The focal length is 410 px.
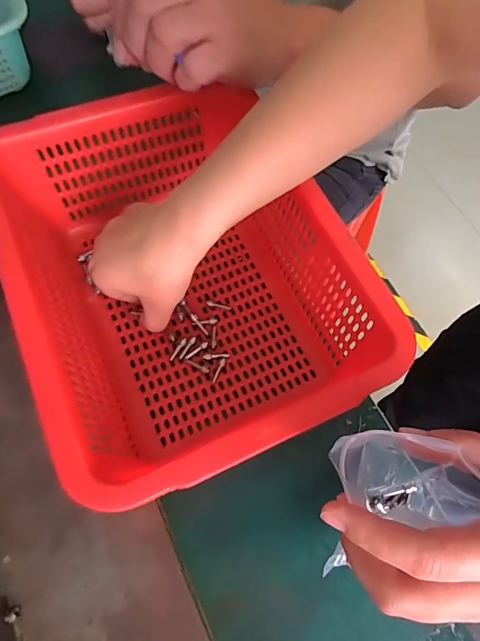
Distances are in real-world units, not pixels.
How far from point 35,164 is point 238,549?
1.125ft

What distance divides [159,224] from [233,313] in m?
0.117

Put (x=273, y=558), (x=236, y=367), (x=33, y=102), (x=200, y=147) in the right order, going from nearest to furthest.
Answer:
(x=273, y=558) → (x=236, y=367) → (x=200, y=147) → (x=33, y=102)

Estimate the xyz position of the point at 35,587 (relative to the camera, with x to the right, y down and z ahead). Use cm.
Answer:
(-13.2, 17.4, 26.6)

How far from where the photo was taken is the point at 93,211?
0.408m

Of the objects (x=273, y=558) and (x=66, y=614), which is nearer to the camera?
(x=66, y=614)

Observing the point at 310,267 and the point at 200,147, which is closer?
the point at 310,267

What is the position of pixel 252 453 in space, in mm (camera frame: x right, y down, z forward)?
(8, 78, 233)

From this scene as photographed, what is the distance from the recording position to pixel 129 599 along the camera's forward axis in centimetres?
26.3

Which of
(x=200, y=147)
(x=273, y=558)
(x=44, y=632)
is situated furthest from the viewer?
(x=200, y=147)

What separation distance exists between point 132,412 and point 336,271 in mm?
194

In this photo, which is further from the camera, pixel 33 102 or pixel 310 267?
pixel 33 102

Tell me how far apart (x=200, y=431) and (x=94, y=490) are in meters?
0.117

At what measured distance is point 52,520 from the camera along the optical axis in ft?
0.953

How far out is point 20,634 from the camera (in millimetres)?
254

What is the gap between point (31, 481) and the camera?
0.303 m

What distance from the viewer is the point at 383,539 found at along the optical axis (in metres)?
0.150

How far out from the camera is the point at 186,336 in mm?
368

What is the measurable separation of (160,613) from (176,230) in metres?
0.253

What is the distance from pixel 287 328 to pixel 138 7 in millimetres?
247

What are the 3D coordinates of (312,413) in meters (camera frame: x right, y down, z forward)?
(0.045, 0.057, 0.243)

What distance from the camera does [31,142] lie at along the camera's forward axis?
35.1 cm

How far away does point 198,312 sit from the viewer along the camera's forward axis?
15.00 inches
